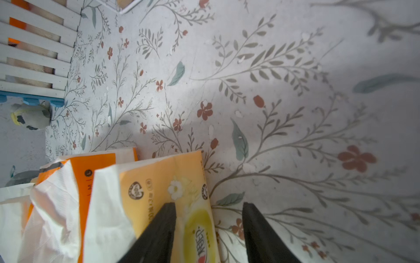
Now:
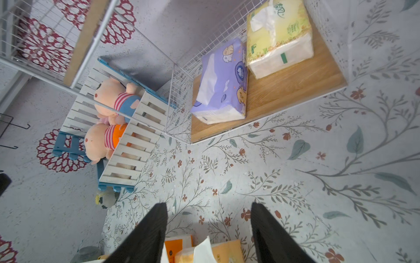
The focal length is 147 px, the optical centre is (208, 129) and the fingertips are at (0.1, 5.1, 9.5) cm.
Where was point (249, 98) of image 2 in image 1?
out of view
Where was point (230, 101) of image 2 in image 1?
out of view
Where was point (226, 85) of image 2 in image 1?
out of view
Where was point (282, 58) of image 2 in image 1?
out of view
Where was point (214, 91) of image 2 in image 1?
out of view
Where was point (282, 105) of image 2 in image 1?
out of view
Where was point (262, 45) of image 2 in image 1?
out of view
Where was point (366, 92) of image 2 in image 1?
out of view
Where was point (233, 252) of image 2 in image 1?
[183, 170]
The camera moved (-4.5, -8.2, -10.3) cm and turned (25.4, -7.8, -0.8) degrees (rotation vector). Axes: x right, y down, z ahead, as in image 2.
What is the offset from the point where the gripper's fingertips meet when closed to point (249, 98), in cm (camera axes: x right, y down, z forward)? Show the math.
Match in image 1: out of view, so can't triangulate
Estimated depth ≈ 28.8 cm
Right of the camera ≈ 8.1 cm
Down from the camera ≈ -5.5 cm
Offset = (right, down, depth) - fingertips = (8.1, -5.5, 28.8) - (0.1, 5.1, 9.5) = (8.0, -10.6, 19.3) cm
Between the fingers? no
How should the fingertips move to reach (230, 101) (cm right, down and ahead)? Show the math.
Match in image 1: out of view, so can't triangulate
Estimated depth ≈ 24.3 cm
Right of the camera ≈ 3.8 cm
Down from the camera ≈ -4.2 cm
Offset = (right, down, depth) - fingertips = (3.8, -4.2, 24.3) - (0.1, 5.1, 9.5) = (3.7, -9.3, 14.8) cm
Between the fingers? no
